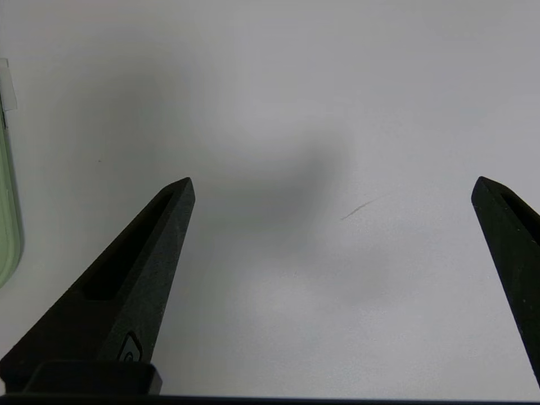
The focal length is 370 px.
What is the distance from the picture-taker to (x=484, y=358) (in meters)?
0.227

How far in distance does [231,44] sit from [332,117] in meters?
0.079

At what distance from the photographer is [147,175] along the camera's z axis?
0.229 meters

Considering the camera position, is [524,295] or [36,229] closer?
[524,295]

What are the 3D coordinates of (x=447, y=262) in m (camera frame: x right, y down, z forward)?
(0.116, 0.039, 0.229)

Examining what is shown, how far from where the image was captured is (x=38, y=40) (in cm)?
23.1

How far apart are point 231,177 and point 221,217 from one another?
0.083 feet

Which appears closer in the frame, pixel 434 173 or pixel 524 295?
pixel 524 295

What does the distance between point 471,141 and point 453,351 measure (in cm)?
13.9

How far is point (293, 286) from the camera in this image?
0.227m

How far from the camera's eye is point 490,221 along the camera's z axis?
0.324 ft

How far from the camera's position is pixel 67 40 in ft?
0.759

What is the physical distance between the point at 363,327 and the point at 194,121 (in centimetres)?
16.7

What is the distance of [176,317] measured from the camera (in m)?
0.226

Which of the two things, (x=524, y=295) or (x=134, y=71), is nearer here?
(x=524, y=295)

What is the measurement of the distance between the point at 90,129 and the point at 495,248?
0.735ft

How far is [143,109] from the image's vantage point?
230mm

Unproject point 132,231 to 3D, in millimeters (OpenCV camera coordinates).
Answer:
(-33, 7, 92)

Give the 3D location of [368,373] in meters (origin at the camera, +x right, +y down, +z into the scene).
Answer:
(0.063, 0.109, 0.226)

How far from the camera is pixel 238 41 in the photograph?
0.233m

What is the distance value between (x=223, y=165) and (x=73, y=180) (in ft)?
0.294
